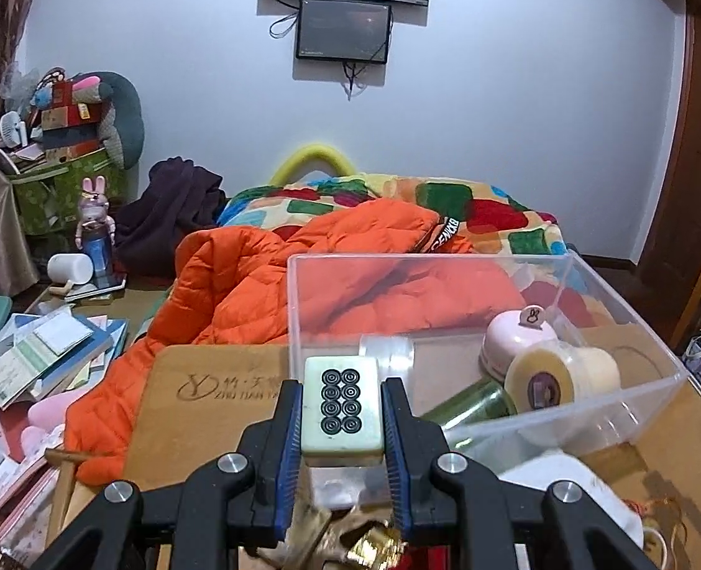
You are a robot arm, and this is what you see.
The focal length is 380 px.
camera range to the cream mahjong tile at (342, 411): 10.7 cm
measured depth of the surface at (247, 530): 6.0 cm
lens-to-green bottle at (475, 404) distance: 19.6 cm
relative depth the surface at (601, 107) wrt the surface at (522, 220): 77.9 cm
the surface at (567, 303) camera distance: 31.5 cm
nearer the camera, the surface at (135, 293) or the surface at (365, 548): The surface at (365, 548)
